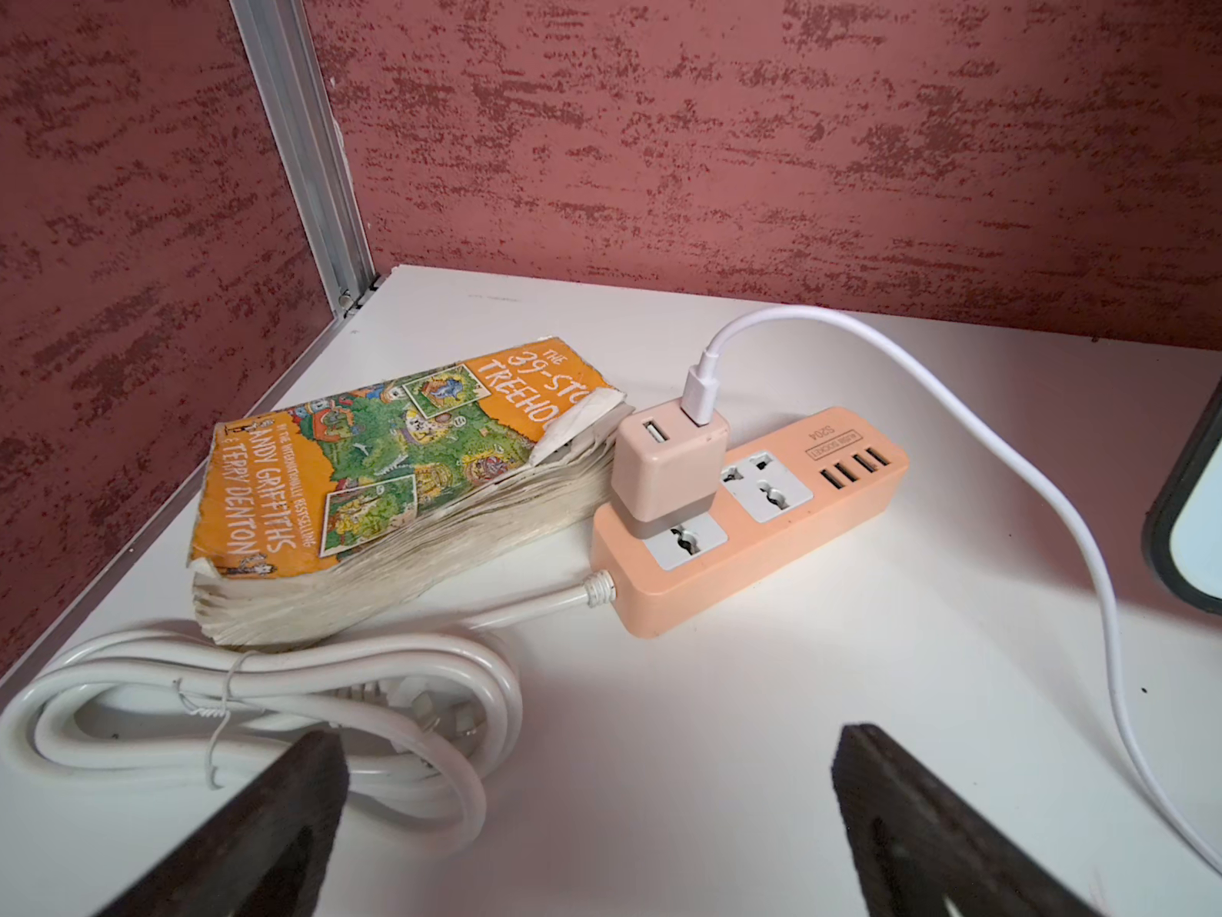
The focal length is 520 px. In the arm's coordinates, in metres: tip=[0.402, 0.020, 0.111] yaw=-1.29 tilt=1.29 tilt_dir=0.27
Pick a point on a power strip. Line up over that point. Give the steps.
Power strip: pixel (777, 519)
Going straight down, the gripper lands at: (580, 879)
Gap right in the image ≈ 0.085 m
Gap up in the image ≈ 0.115 m
Image right, in the arm's axes = (cos(yaw), sin(yaw)) = (cos(-1.29), sin(-1.29)) = (0.277, -0.961)
Image up, in the arm's axes = (-sin(yaw), cos(yaw)) = (0.961, 0.277)
Move = gap right × image right + gap up × image up = 0.085 × (0.277, -0.961) + 0.115 × (0.961, 0.277) = (0.134, -0.050) m
Target = tip + move = (0.402, 0.020) + (0.134, -0.050) = (0.536, -0.030) m
Distance to move = √(0.134² + (-0.050)²) = 0.143 m
Already lined up (within 0.02 m)? 0.143 ≥ 0.02, so no
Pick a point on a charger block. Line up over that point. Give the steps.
Charger block: pixel (668, 471)
Going straight down, the gripper lands at: (580, 879)
Gap right in the image ≈ 0.030 m
Gap up in the image ≈ 0.105 m
Image right, in the arm's axes = (cos(yaw), sin(yaw)) = (cos(-1.29), sin(-1.29)) = (0.277, -0.961)
Image up, in the arm's axes = (-sin(yaw), cos(yaw)) = (0.961, 0.277)
Move = gap right × image right + gap up × image up = 0.030 × (0.277, -0.961) + 0.105 × (0.961, 0.277) = (0.109, 0.000) m
Target = tip + move = (0.402, 0.020) + (0.109, 0.000) = (0.511, 0.020) m
Distance to move = √(0.109² + 0.000²) = 0.109 m
Already lined up (within 0.02 m)? 0.109 ≥ 0.02, so no
